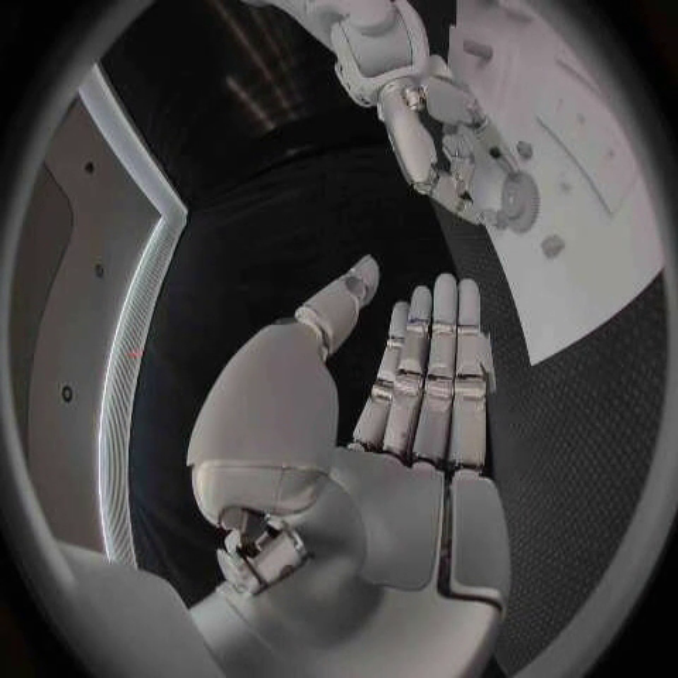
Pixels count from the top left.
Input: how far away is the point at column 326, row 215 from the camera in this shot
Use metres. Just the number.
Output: 0.903
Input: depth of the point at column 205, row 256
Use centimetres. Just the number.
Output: 100.6
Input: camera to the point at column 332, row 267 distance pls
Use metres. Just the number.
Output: 0.797
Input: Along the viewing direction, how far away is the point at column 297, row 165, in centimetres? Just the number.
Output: 110.9
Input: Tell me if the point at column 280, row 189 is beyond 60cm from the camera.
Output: yes
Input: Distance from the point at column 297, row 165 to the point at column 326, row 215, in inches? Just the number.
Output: 21.8
